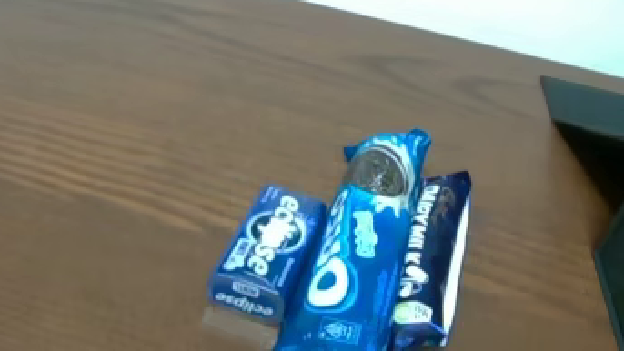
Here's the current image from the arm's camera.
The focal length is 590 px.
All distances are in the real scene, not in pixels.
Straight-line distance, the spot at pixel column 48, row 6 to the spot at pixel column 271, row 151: 260 millimeters.
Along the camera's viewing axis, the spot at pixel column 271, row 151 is 402 millimeters out.
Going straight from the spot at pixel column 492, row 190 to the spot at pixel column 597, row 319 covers 114 millimeters.
